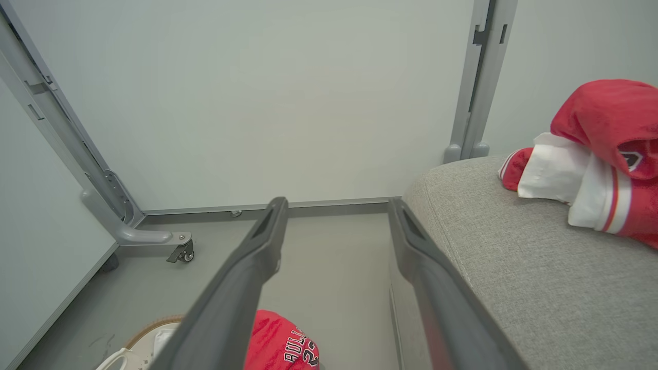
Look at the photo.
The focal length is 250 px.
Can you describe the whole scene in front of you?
I see a grey floor enclosed by pale panels in metal frames, one of which has a caster foot. On the right, red and white clothing lies on a grey fabric surface that looks like a sofa or padded bench. Below, partly hidden by my gripper, a red item with black and white lettering sits in or beside a round, light-coloured container.
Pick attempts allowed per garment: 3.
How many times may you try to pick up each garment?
I may try to pick up each garment 3 times.
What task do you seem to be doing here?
I seem to be picking up clothes and putting them in a basket.
From the camera, how far is the spot at (x=404, y=34)? Report lengths in inches.
Approximately 20.1 inches
Determine the distance from the red T-shirt at pixel (x=277, y=340) to the spot at (x=200, y=163). Report lengths in inches.
Approximately 20.6 inches
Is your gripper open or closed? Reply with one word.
Open
Find the distance between the red T-shirt at pixel (x=277, y=340) and the camera. Report lengths in inches.
Approximately 14.1 inches
